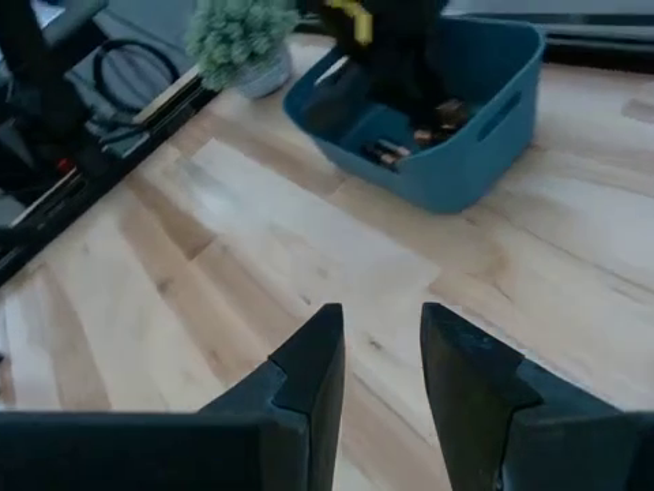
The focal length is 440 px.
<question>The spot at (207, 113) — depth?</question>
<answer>68 cm</answer>
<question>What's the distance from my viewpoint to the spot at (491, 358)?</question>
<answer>7 cm</answer>
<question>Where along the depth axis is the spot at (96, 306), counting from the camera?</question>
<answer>49 cm</answer>
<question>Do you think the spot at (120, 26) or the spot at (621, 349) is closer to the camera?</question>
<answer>the spot at (621, 349)</answer>
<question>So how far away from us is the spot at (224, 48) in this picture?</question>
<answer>52 cm</answer>
